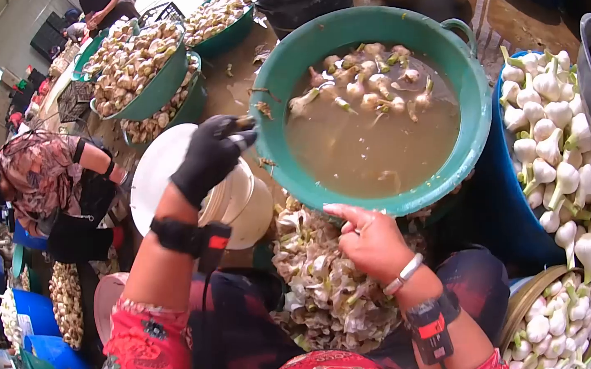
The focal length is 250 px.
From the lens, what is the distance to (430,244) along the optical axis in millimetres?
650

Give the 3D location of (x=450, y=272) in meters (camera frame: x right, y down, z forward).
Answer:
(0.217, 0.129, 0.292)

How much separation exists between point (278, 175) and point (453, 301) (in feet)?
1.241

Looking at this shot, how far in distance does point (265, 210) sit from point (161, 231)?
0.538m

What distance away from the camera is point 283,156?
538 millimetres

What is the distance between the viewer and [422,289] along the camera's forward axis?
22.4 cm

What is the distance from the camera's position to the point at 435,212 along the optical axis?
0.523 m

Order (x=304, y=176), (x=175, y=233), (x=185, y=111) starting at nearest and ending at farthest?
(x=175, y=233) → (x=304, y=176) → (x=185, y=111)

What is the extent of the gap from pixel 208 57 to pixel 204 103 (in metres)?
0.301

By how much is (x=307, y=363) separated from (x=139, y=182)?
0.598 metres

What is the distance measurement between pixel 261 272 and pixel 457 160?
51.7cm

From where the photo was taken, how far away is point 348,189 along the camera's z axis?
0.509 m

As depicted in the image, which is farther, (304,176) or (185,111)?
(185,111)

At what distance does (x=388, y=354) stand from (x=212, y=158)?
1.357ft

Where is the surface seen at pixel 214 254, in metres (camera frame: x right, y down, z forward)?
(-0.103, 0.091, 0.302)

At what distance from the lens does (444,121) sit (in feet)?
1.571

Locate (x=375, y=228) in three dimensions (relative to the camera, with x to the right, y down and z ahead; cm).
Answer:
(9.1, 5.1, 27.3)

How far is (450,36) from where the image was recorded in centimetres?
44.5

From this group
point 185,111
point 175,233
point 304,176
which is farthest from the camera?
point 185,111

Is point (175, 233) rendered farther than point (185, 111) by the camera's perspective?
No

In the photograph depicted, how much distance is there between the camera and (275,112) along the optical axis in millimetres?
581

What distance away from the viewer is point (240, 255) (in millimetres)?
849
